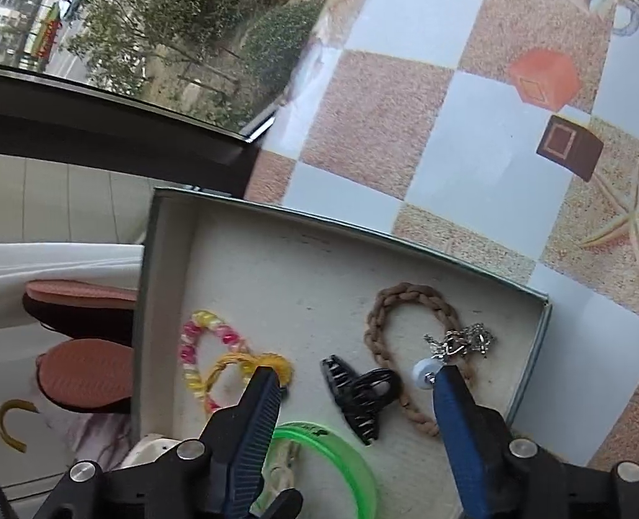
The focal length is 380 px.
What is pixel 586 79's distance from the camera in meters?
0.116

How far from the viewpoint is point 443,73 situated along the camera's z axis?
0.152 metres

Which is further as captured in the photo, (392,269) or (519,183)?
(392,269)

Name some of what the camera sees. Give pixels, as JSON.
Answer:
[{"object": "braided band", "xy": [409, 295]}]

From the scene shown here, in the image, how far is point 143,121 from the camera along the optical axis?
1.773 feet

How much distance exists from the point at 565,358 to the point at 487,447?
0.077 meters

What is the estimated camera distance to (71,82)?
0.439 meters

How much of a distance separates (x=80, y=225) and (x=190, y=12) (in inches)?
80.30

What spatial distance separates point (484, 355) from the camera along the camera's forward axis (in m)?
0.136

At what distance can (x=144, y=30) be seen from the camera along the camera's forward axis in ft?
10.618

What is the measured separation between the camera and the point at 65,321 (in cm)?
48.5

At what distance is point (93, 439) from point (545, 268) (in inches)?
25.41

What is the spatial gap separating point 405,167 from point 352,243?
0.137ft

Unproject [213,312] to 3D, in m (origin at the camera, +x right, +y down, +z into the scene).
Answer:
(-0.065, 0.031, 0.224)

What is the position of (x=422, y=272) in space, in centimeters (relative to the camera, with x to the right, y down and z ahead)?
(4.2, 0.5, 15.4)

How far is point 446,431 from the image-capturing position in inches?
3.68

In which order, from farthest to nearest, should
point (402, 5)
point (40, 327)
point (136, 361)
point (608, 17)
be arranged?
point (40, 327), point (136, 361), point (402, 5), point (608, 17)

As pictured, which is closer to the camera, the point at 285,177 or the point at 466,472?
the point at 466,472
